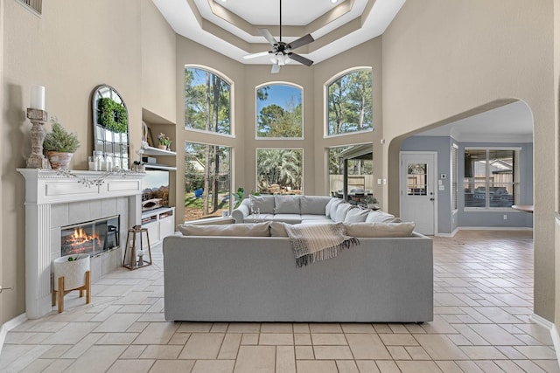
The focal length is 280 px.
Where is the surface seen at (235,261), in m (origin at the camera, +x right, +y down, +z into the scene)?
(-0.38, 0.65, 2.42)

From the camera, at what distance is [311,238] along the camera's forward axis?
7.98 ft

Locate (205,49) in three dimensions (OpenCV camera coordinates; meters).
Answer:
(-1.81, -3.33, 6.79)

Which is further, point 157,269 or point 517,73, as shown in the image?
point 157,269

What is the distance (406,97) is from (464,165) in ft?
11.9

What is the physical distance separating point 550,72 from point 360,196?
439 centimetres

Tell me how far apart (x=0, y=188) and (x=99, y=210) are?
1266 millimetres

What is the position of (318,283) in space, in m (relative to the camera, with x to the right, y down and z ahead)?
(0.34, 0.84, 2.43)

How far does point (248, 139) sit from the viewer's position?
7.74 meters

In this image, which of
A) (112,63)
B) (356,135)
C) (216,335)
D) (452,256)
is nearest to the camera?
(216,335)

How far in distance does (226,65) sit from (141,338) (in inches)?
262

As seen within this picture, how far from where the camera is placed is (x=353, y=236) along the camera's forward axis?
247 centimetres

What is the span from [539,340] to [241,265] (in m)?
2.46

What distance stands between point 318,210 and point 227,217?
2.52 meters

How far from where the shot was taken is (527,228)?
7.28 meters

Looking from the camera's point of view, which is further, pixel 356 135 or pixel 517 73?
pixel 356 135

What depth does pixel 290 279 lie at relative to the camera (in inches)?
95.6

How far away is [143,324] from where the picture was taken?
8.02 ft

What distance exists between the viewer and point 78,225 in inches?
126

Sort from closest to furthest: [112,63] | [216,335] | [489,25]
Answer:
[216,335]
[489,25]
[112,63]

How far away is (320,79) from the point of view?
7539 millimetres

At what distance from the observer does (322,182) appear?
7539 mm
